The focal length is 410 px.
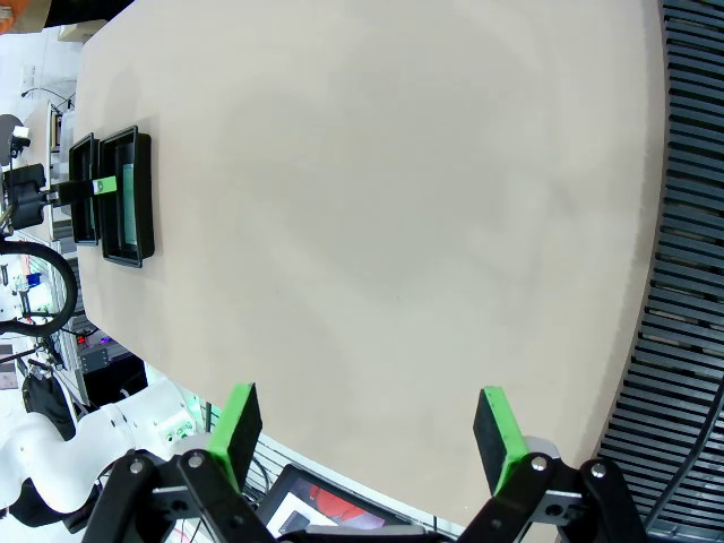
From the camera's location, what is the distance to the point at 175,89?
0.423 m

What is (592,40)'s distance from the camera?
19.4cm

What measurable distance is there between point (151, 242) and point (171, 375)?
0.200m

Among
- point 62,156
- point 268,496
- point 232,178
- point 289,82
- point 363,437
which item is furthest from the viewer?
point 62,156

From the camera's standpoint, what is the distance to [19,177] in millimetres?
403

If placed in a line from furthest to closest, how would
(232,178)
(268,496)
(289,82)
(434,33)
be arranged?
(268,496) → (232,178) → (289,82) → (434,33)

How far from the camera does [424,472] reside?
33.0cm

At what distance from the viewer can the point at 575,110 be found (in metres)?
0.213

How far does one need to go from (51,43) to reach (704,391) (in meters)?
3.844

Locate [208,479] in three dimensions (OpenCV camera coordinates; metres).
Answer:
(-0.036, 0.046, 0.083)

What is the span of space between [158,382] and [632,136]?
934 millimetres

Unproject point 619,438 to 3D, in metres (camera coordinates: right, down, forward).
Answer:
(0.171, 0.103, 0.215)

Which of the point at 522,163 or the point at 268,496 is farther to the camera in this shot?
the point at 268,496

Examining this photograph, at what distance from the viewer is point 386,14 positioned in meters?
0.265

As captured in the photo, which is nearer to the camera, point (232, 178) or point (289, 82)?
point (289, 82)

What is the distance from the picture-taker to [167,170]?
1.495ft

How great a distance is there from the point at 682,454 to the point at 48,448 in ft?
2.916

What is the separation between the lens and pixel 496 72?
9.25 inches

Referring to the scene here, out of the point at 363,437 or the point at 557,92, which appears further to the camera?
the point at 363,437

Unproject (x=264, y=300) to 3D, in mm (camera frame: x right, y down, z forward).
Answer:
(-97, 18, 397)

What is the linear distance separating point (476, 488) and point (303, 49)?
40.8cm

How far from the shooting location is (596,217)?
221 millimetres

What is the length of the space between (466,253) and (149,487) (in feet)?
0.787
